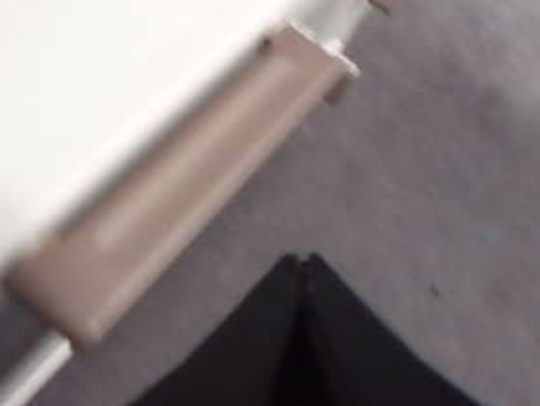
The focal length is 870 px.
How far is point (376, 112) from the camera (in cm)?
57.7
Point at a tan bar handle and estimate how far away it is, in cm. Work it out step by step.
Pixel: (186, 190)
Opposite edges: (153, 148), (217, 212)
Span in pixels = sqrt((217 - 153)^2 + (212 - 148)^2) = 91 px
Physical span ≈ 2.7 cm
Depth = focal length * physical span / span in pixels = 870 * 2.7 / 91 = 25.8 cm
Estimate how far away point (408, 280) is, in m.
0.501
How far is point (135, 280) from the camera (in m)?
0.230
